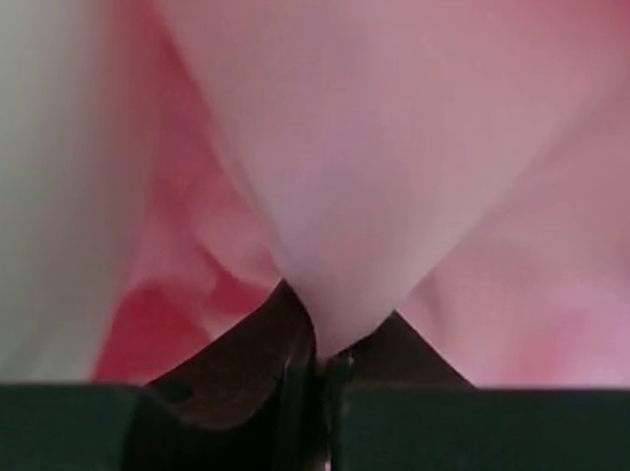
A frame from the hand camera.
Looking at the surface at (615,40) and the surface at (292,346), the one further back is the surface at (615,40).
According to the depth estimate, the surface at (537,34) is 15.3 centimeters from the camera.
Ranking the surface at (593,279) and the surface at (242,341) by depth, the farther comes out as the surface at (593,279).
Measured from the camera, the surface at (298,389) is 7.8 centimeters away.
